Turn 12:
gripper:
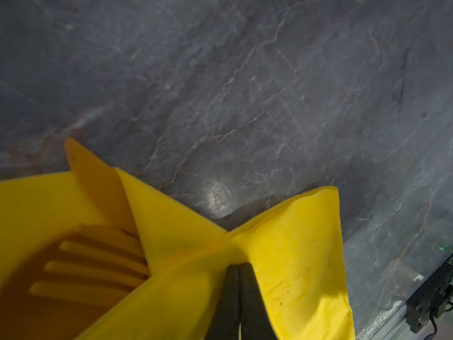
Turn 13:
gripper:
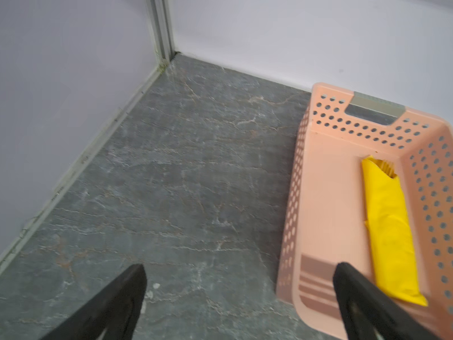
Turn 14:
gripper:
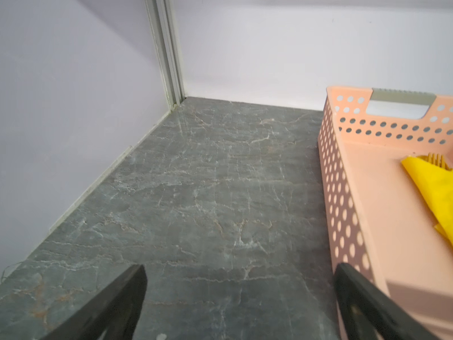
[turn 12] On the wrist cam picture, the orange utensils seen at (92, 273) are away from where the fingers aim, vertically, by 2.5 centimetres up.
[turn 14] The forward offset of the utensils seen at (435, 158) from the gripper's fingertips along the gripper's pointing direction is 17.4 centimetres.
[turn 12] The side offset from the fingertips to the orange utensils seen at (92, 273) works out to 5.1 centimetres to the left.
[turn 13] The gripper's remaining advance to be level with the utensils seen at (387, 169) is 20.8 centimetres.
